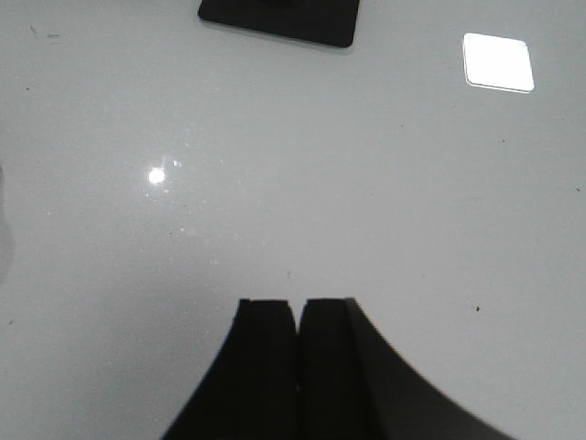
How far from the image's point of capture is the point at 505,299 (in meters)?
0.368

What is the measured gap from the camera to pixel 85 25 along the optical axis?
45.6 cm

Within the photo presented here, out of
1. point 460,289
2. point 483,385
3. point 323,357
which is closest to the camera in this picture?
point 323,357

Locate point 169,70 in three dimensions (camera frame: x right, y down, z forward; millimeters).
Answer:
(-119, -145, 441)

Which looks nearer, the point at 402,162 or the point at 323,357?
the point at 323,357

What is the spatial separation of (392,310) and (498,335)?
0.267 ft

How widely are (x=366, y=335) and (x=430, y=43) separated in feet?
1.538

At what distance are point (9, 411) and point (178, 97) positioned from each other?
0.282m

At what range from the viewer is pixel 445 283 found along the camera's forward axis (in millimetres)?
369

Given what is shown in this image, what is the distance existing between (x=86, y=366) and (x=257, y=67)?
1.003 ft

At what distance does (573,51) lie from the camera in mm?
507

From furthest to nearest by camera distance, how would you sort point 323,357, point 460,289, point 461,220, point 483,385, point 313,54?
point 313,54
point 461,220
point 460,289
point 483,385
point 323,357

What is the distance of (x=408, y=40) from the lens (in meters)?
0.491

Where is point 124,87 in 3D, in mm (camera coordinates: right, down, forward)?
(-157, -123, 426)

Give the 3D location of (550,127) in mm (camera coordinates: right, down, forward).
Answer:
(253, -91, 454)

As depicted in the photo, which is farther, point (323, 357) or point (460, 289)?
point (460, 289)

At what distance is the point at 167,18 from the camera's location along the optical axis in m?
0.472

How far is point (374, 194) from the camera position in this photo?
1.313 feet

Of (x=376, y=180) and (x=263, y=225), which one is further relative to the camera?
(x=376, y=180)

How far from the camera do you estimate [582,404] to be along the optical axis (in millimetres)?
338

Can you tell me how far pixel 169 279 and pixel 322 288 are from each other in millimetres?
117

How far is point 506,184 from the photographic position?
0.418 meters

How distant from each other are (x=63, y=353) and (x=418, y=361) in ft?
0.822
